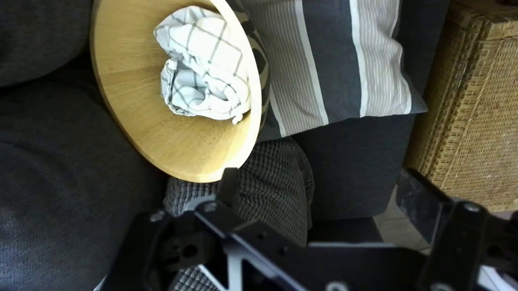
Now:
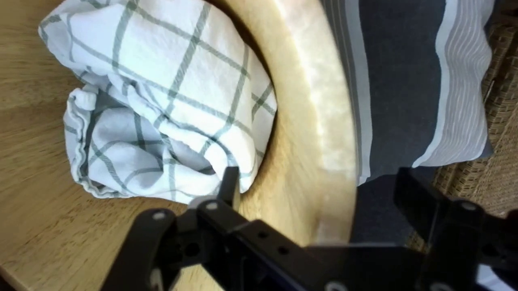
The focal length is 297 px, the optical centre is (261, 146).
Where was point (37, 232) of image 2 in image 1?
[148, 128]
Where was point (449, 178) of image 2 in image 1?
[436, 141]
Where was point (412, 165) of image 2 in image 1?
[357, 113]
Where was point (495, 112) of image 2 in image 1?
[467, 85]
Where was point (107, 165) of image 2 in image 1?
[180, 96]
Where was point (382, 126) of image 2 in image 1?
[326, 85]
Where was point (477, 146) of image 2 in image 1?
[402, 103]
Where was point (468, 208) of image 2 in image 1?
on the gripper
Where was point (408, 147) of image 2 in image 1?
[347, 99]
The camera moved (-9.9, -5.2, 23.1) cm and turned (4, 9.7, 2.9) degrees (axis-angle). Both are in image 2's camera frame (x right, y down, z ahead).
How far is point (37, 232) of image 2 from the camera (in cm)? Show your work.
Match in image 1: (148, 128)
Lens distortion: small
Without the rotation = (148, 128) rotated by (-4, -9.7, -2.9) degrees = (86, 156)
Disparity in y = 156 − 232 = -76 px
Pixels from centre = 156 − 146 = 10 px
Depth = (focal length × move down − pixels from centre × move ahead) ÷ disparity = (297 × (-5.2) − 10 × 23.1) ÷ (-76) = (-1544.4 − 231) ÷ (-76) = -1775.4 ÷ (-76) = 23.4 cm
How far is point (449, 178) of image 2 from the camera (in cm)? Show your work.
Match in image 1: (436, 141)
Lens distortion: small
Without the rotation = (436, 141) rotated by (-4, -9.7, -2.9) degrees = (374, 154)
Disparity in x = 374 − 449 = -75 px
Pixels from centre = 374 − 261 = 113 px
Depth = (focal length × move right − pixels from centre × move ahead) ÷ disparity = (297 × (-9.9) − 113 × 23.1) ÷ (-75) = (-2940.3 − 2610.3) ÷ (-75) = -5550.6 ÷ (-75) = 74.0 cm
